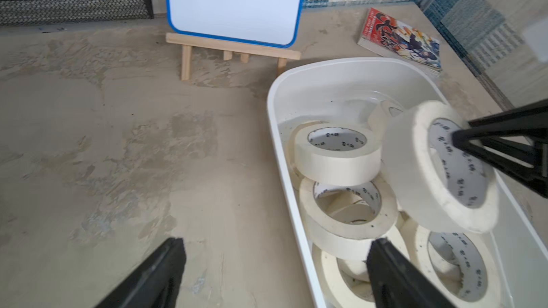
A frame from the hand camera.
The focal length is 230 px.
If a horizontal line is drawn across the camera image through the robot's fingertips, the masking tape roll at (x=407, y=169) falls above it.
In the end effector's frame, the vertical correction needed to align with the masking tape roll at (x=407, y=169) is 0.041 meters down.
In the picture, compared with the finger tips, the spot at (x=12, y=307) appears lower.
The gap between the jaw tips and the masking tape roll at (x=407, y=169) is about 0.158 meters.
